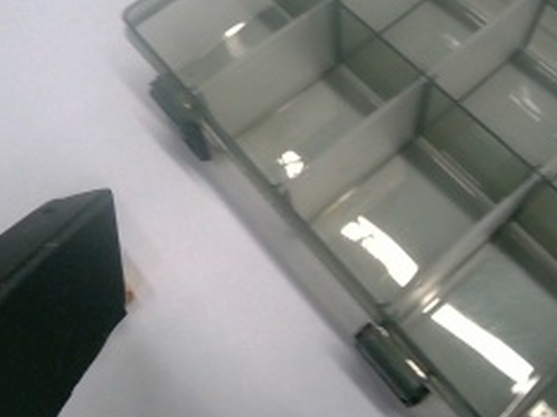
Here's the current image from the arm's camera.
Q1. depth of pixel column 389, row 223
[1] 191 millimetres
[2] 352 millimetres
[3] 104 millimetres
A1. [1]

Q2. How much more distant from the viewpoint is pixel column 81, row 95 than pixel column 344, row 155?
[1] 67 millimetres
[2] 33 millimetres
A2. [1]

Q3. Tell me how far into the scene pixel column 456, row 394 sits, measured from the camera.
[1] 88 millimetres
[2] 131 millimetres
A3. [2]

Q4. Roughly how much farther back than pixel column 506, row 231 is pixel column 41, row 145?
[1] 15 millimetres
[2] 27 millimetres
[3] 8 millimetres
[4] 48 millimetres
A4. [4]

